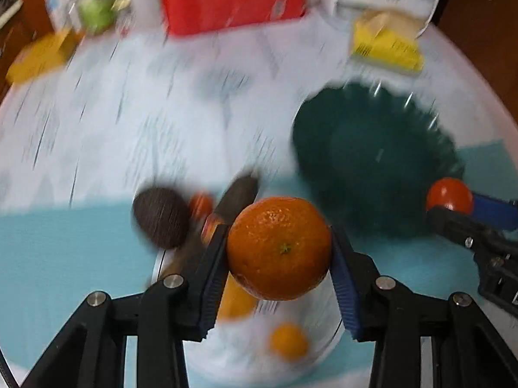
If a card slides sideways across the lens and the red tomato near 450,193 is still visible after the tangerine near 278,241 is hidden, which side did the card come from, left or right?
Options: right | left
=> left
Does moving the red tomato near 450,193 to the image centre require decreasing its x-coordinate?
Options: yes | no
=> yes
